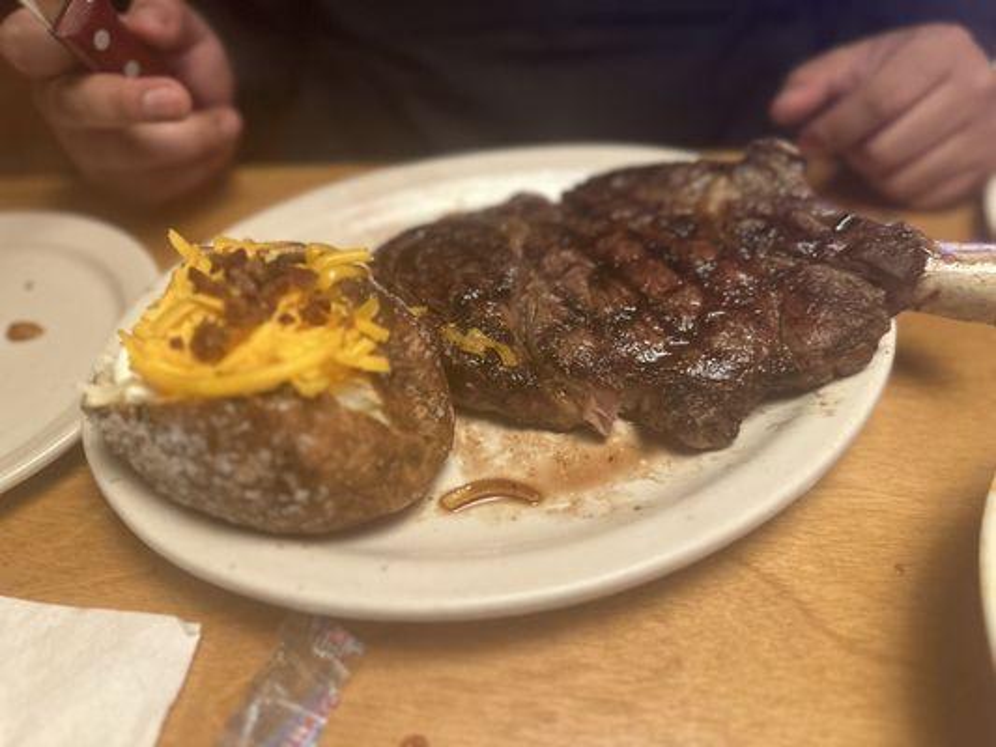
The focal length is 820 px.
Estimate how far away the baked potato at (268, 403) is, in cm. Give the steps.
Edge pixels: (81, 401), (451, 401)
Real size ~ 13.1 cm
Size in pixels = 451 - 81 = 370 px
Depth = focal length * real size / size in pixels = 820 * 13.1 / 370 = 29.0 cm
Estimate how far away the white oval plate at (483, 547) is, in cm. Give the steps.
Edge pixels: (81, 436), (897, 334)
Real size ~ 30.4 cm
Size in pixels = sqrt((897 - 81)**2 + (436 - 334)**2) = 822 px
Depth = focal length * real size / size in pixels = 820 * 30.4 / 822 = 30.3 cm
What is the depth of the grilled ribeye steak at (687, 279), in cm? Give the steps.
Edge pixels: (444, 366), (927, 244)
Real size ~ 21.5 cm
Size in pixels = sqrt((927 - 444)**2 + (366 - 244)**2) = 498 px
Depth = focal length * real size / size in pixels = 820 * 21.5 / 498 = 35.4 cm
